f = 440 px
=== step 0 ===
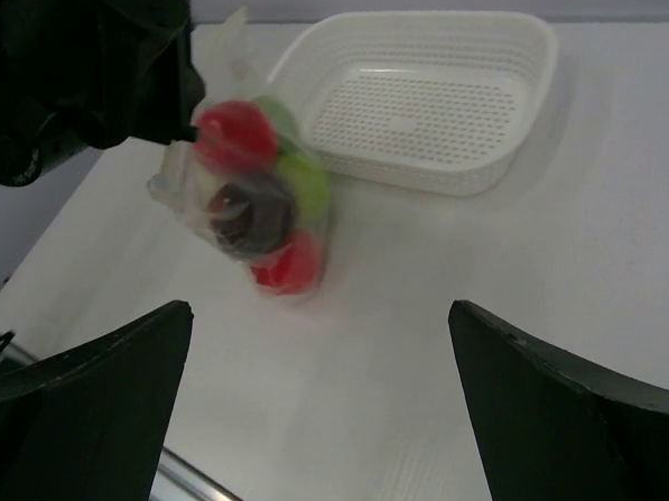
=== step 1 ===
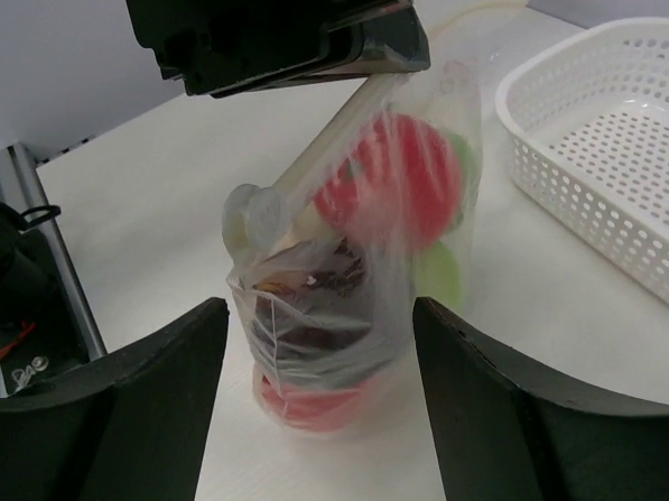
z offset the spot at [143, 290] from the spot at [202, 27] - 12.8 in
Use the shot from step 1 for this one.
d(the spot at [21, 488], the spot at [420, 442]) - 11.9 in
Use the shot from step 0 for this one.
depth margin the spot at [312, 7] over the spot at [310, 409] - 12.2 in
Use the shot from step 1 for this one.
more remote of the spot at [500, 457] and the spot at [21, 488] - The spot at [500, 457]
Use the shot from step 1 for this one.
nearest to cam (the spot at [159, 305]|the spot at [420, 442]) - The spot at [420, 442]
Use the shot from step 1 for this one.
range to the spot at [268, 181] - 19.7 in
